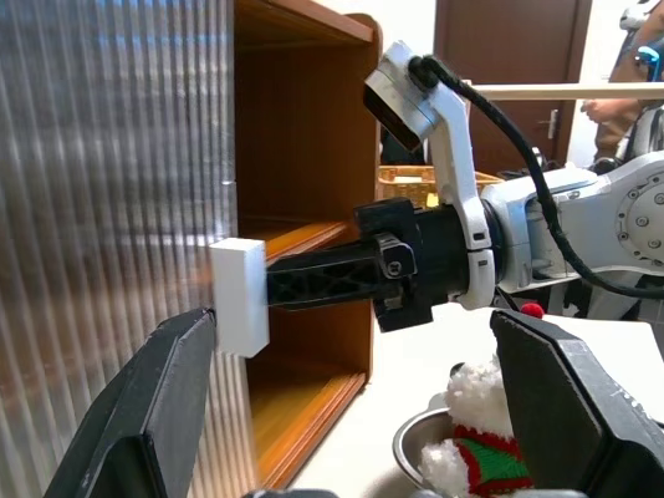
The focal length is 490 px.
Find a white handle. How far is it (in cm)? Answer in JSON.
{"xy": [239, 295], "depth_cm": 21.3}
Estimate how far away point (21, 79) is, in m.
0.133
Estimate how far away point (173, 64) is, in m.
0.185
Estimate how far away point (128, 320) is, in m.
0.183
